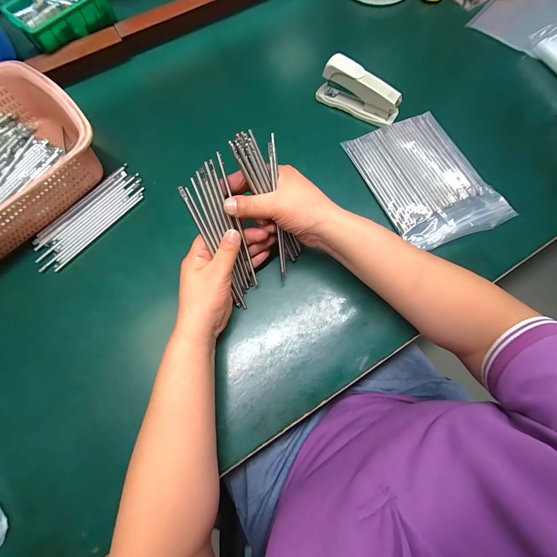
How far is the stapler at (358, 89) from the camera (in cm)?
37.9
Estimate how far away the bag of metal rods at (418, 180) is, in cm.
35.0
